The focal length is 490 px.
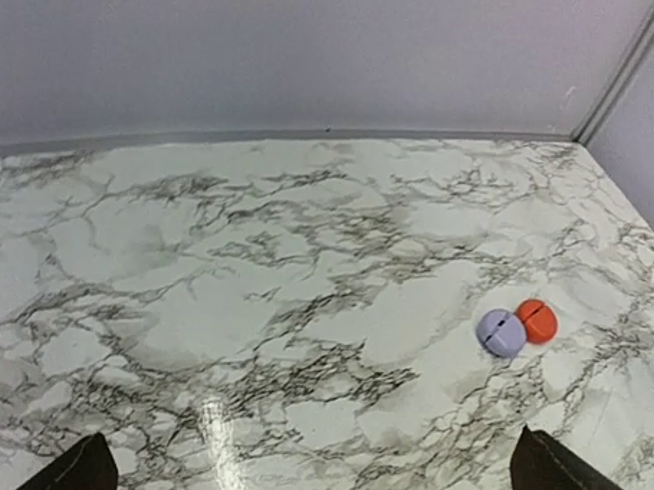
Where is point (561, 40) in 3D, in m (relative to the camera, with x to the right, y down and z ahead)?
(0.366, -0.309, 0.645)

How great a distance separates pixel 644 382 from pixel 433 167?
38.5cm

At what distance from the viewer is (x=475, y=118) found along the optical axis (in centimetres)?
71.7

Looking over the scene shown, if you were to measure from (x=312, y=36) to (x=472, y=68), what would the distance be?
9.88 inches

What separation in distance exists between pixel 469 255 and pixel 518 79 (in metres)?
0.333

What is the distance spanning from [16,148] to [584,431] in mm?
667

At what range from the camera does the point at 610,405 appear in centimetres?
44.3

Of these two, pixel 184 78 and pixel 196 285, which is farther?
pixel 184 78

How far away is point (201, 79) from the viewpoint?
512mm

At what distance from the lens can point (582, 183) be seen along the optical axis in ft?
2.356

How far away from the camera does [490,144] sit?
0.708m

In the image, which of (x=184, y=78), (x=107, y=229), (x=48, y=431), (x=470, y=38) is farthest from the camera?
(x=470, y=38)

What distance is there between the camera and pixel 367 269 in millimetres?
481

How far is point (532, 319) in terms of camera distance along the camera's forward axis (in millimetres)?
468

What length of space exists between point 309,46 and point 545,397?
457 mm

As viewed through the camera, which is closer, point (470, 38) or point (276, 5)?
point (276, 5)

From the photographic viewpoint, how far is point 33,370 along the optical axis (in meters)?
0.322

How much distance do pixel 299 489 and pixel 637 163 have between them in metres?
0.801

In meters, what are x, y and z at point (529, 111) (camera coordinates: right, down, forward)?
(0.344, -0.221, 0.751)

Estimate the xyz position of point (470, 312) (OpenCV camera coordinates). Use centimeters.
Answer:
(14.7, 7.0, 47.9)

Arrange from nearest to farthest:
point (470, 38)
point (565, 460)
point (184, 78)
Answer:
point (565, 460), point (184, 78), point (470, 38)

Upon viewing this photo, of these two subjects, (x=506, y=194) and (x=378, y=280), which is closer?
(x=378, y=280)

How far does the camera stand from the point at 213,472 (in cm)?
31.9
